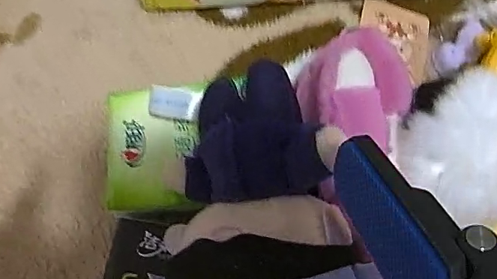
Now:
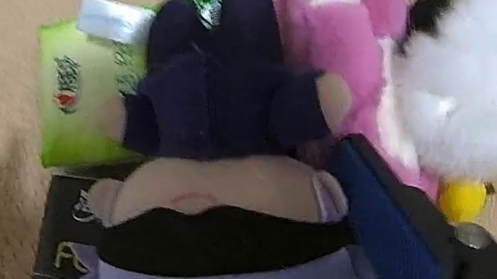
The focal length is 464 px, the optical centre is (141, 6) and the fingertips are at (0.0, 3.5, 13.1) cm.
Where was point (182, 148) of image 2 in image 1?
[224, 194]
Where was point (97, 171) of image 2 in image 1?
[160, 216]
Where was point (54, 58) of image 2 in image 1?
[122, 121]
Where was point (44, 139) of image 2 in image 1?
[111, 188]
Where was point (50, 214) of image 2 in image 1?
[116, 250]
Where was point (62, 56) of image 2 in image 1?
[130, 120]
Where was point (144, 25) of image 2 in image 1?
[199, 102]
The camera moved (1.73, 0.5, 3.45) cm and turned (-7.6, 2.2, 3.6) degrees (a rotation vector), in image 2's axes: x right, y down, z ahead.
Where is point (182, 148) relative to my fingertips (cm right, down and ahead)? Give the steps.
Match in image 1: (224, 194)
Lens distortion: too large to triangulate
Estimated depth ≈ 11.0 cm
Right of the camera = (x − centre x) × depth / focal length = (182 − 141) × 11.0 / 464 = 1.0 cm
Down from the camera = (y − centre y) × depth / focal length = (148 − 6) × 11.0 / 464 = 3.4 cm
Offset = (right, down, depth) − fingertips = (1.0, 3.4, 11.0) − (0.0, 3.5, 13.1) = (1.0, -0.1, -2.1) cm
Is that point where the fingertips would close? yes
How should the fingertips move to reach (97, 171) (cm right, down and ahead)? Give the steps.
Match in image 1: (160, 216)
Lens distortion: large, but it mostly cancels out here
Corrected for the turn = (160, 216) rotated by (7.6, -2.2, -3.6) degrees = (152, 145)
Shift in x = 152 − 97 = 55 px
Pixels from centre = 152 − 141 = 11 px
Depth = (focal length × move right − pixels from centre × move ahead) / shift = (464 × 1.73 − 11 × 3.45) / 55 = (802.72 − 37.95) / 55 = 764.77 / 55 = 13.9 cm
Right of the camera ≈ -1.4 cm
Down from the camera ≈ 5.2 cm
Offset = (right, down, depth) − fingertips = (-1.4, 5.2, 13.9) − (0.0, 3.5, 13.1) = (-1.4, 1.7, 0.8) cm
Is that point where the fingertips would close? no
